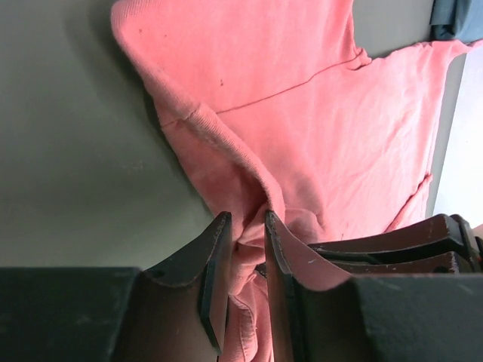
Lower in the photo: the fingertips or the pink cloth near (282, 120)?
the fingertips
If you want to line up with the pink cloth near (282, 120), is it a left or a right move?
right
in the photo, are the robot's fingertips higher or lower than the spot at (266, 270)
higher
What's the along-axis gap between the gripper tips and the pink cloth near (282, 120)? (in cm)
7.6 cm
